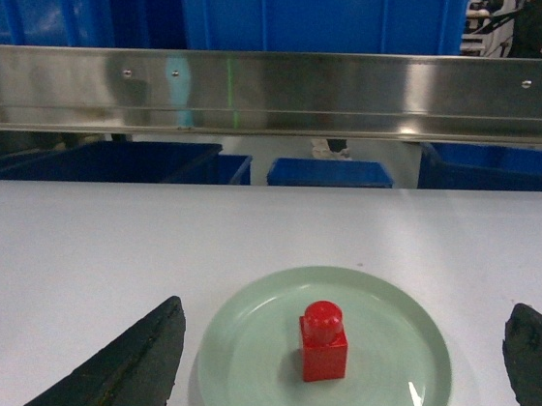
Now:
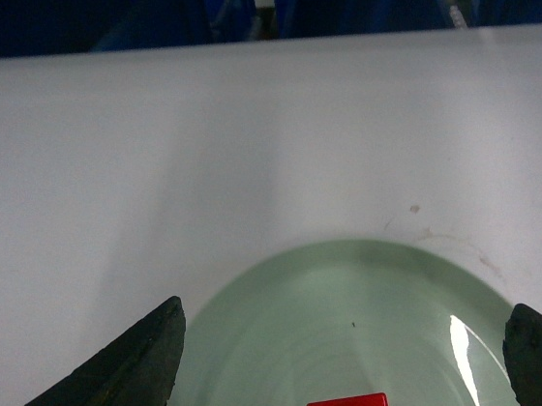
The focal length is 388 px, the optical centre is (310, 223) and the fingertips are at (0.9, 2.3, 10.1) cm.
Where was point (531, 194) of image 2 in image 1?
[426, 261]
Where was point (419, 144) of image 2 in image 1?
[363, 236]
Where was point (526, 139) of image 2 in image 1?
[424, 237]
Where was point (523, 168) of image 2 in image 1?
[422, 250]
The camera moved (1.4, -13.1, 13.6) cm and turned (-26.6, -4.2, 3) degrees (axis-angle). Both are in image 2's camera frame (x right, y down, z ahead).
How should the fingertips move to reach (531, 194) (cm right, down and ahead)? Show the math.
In image 1: (426, 261)
Lens distortion: small
With the camera's turn undone = (426, 261) rotated by (26.6, 4.2, -3) degrees = (465, 65)
Parallax in y = 65 - 194 = -129 px
Pixels from centre = 65 - 223 = -158 px
Depth = (focal length * move down - pixels from centre * move ahead) / parallax = (388 * (-13.1) - (-158) * 13.6) / (-129) = (-5082.8 - (-2148.8)) / (-129) = -2934 / (-129) = 22.7 cm
Right of the camera: about 13.1 cm
Down from the camera: about -1.7 cm
From the fingertips = (right, down, depth) - fingertips = (13.1, -1.7, 22.7) - (0.9, 2.3, 10.1) = (12.2, -4.0, 12.6) cm
Is that point where the fingertips would close? no
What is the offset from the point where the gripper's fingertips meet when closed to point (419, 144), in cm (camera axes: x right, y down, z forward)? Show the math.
In image 1: (363, 236)
Lens distortion: small
With the camera's turn undone = (363, 236) rotated by (26.6, 4.2, -3) degrees = (395, 39)
Parallax in y = 39 - 144 = -105 px
Pixels from centre = 39 - 223 = -184 px
Depth = (focal length * move down - pixels from centre * move ahead) / parallax = (388 * (-13.1) - (-184) * 13.6) / (-105) = (-5082.8 - (-2502.4)) / (-105) = -2580.4 / (-105) = 24.6 cm
Right of the camera = (x - centre x) * depth / focal length = (419 - 310) * 24.6 / 388 = 6.9 cm
Down from the camera = (y - centre y) * depth / focal length = (144 - 223) * 24.6 / 388 = -5.0 cm
From the fingertips = (right, down, depth) - fingertips = (6.9, -5.0, 24.6) - (0.9, 2.3, 10.1) = (6.0, -7.3, 14.5) cm
Is that point where the fingertips would close? no
